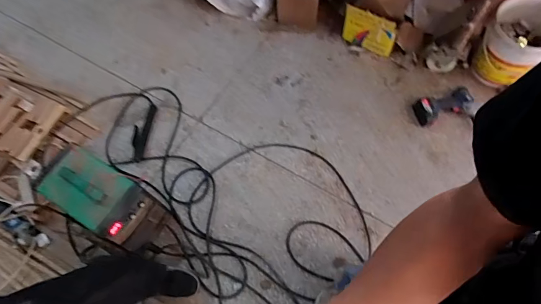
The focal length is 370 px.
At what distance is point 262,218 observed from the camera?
1495 mm

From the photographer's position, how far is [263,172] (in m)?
1.576

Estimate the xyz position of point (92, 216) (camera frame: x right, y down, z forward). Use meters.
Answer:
(-0.596, 0.215, 1.242)

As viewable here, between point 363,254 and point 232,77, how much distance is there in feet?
3.246

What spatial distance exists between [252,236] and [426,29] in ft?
4.276

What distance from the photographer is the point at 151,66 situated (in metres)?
1.834

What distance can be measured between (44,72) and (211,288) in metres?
1.366

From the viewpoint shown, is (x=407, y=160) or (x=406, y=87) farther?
(x=406, y=87)

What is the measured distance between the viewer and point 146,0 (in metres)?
2.077

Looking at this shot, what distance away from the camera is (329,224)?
1.480m

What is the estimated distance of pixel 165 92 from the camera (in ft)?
5.829

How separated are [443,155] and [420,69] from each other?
1.508 feet

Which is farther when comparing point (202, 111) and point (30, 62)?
point (30, 62)

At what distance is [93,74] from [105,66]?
4.65 inches

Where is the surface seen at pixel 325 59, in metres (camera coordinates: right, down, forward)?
(0.269, -0.452, 1.823)

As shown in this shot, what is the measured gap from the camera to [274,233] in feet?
4.807

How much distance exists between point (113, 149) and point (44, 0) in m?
1.095

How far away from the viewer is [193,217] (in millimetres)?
1524

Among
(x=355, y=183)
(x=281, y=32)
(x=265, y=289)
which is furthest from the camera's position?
(x=281, y=32)

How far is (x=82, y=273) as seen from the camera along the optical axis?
1.083 meters

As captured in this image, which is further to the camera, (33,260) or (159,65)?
(159,65)

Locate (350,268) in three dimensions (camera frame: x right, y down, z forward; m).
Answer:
(0.299, 0.438, 1.391)

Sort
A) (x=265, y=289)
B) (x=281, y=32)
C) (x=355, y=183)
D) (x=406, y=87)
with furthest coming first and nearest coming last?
1. (x=281, y=32)
2. (x=406, y=87)
3. (x=355, y=183)
4. (x=265, y=289)
